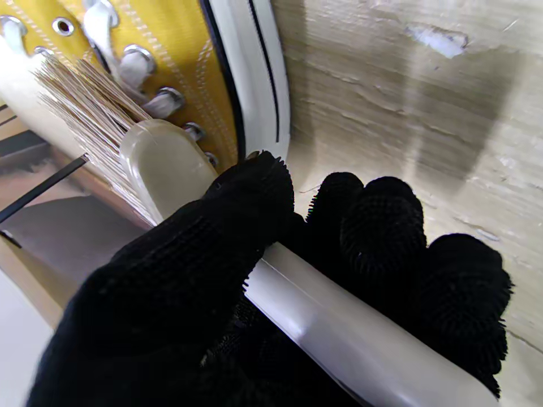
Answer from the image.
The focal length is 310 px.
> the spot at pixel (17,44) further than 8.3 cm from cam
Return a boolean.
true
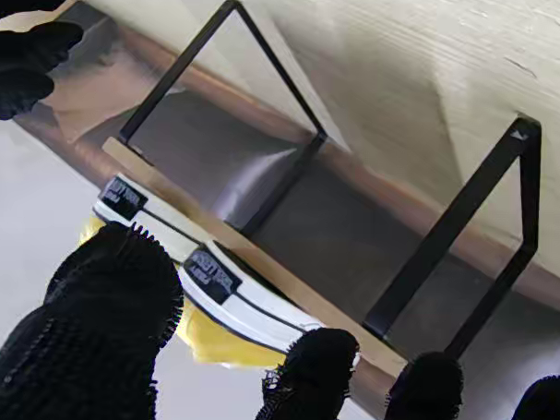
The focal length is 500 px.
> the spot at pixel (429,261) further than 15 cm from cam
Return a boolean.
true
